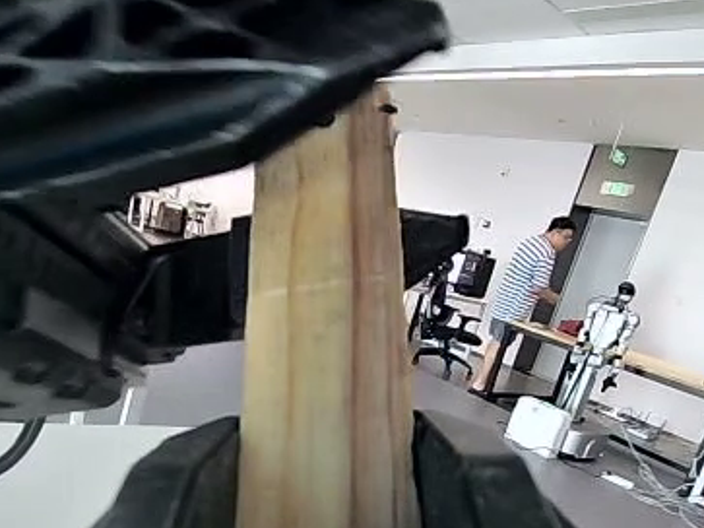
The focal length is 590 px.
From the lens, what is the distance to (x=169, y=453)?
7.7 centimetres

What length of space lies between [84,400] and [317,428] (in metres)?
0.083

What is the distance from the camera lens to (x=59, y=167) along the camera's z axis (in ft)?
0.284

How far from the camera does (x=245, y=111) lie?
0.083 m

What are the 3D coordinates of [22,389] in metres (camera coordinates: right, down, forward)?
(-0.071, 0.027, 0.123)

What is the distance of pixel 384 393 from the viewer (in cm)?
8.9

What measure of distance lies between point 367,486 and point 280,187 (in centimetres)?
5.4

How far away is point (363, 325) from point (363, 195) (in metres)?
0.024

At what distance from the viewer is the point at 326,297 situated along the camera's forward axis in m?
0.094

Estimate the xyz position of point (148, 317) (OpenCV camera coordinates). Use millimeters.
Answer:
(-53, 14, 154)

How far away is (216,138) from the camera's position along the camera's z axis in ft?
0.277

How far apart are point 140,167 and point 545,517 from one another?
70 millimetres

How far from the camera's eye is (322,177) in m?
0.103

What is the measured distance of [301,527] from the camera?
79 mm

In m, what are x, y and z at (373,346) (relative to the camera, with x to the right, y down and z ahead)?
(0.003, 0.013, 0.092)

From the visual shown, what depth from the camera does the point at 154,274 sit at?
156mm

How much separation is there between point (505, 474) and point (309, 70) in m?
0.059
